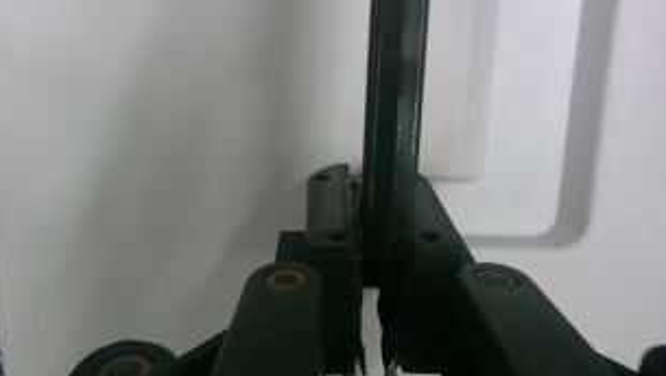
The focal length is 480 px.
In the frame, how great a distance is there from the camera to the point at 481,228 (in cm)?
17.4

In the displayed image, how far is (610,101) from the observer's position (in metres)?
0.163

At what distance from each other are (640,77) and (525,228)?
0.206ft

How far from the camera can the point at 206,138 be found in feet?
0.533

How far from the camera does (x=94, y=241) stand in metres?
0.167

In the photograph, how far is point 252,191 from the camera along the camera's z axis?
0.543 feet

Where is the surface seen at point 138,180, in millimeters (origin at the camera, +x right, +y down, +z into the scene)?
(-68, -3, 164)

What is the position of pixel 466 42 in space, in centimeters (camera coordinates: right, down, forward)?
(4.5, -4.9, 16.3)

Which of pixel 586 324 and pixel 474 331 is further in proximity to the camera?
pixel 586 324

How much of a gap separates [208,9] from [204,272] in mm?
90

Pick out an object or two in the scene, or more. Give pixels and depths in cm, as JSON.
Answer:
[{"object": "handle", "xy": [400, 81], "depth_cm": 8.1}]

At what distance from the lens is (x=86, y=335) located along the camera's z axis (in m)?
0.173

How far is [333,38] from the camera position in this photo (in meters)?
0.157

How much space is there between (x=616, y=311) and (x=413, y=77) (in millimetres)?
142

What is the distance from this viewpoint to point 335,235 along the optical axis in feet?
0.287

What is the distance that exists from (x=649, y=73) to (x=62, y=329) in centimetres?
22.6

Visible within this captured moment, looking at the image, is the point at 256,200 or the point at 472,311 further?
the point at 256,200
